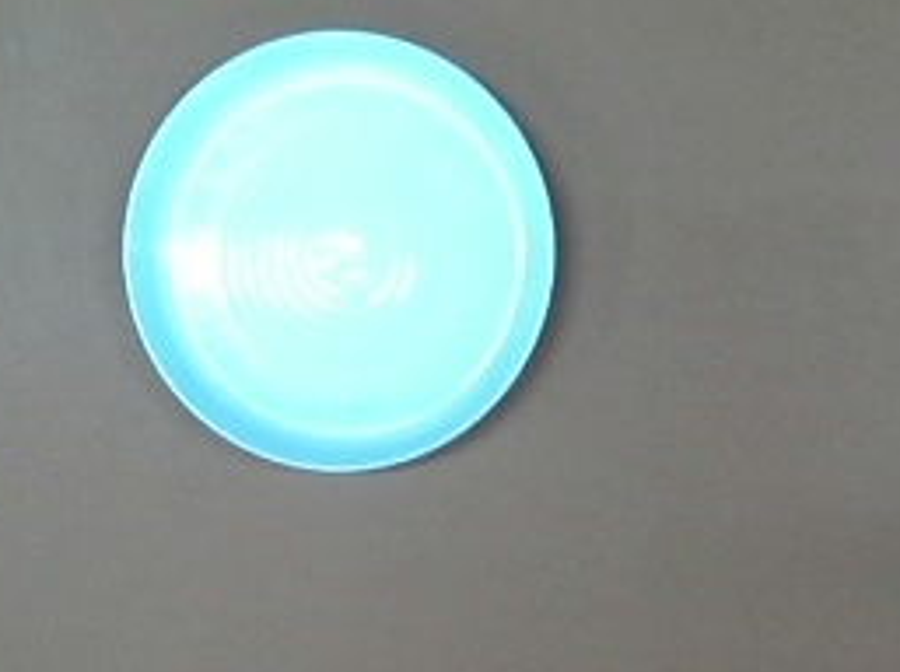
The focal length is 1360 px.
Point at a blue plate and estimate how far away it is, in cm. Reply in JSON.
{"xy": [341, 222], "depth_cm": 58.6}
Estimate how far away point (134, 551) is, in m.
0.61
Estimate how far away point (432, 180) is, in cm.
58.2
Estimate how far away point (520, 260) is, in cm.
57.8
